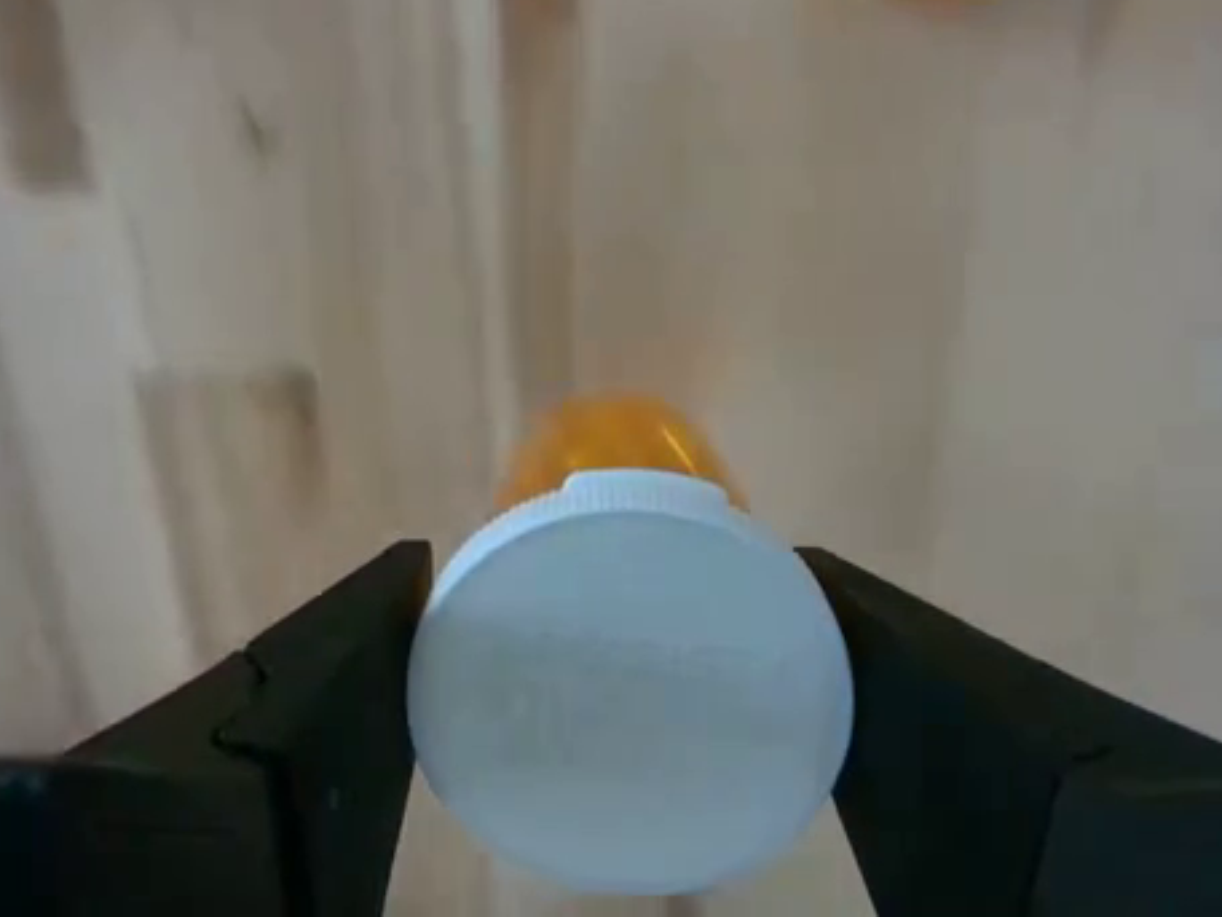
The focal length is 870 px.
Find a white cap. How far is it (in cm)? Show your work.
Position in the image: (633, 717)
Endpoints: (464, 542), (821, 803)
Size in pixels = sqrt((821 - 464)^2 + (803 - 542)^2) = 442 px
True size: about 4.4 cm
Depth = focal length * true size / size in pixels = 870 * 4.4 / 442 = 8.7 cm
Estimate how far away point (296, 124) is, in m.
0.171
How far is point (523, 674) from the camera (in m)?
0.083
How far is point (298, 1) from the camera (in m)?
0.163
